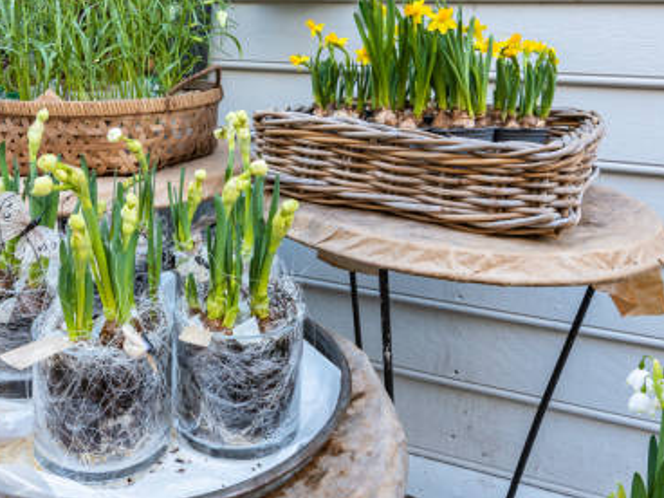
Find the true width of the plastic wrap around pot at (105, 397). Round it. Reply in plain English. Somewhere near 13 centimeters.
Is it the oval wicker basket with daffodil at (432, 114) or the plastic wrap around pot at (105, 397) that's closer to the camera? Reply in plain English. Pretty sure it's the plastic wrap around pot.
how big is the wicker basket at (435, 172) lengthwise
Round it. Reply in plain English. That's around 38 centimeters.
